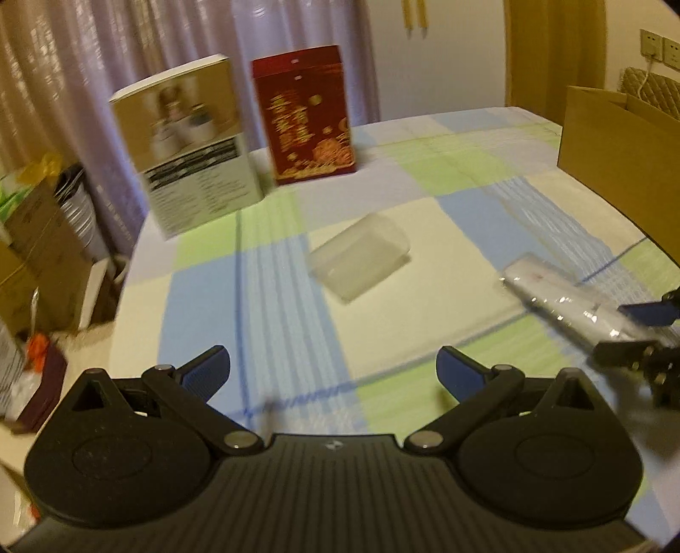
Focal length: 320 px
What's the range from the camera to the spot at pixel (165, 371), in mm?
~93 mm
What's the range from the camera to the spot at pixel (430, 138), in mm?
~464 mm
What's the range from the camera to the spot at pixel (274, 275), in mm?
~277 mm
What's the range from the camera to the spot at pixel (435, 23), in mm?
~673 mm
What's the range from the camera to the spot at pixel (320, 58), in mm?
~293 mm
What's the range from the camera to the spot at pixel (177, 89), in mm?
~251 mm
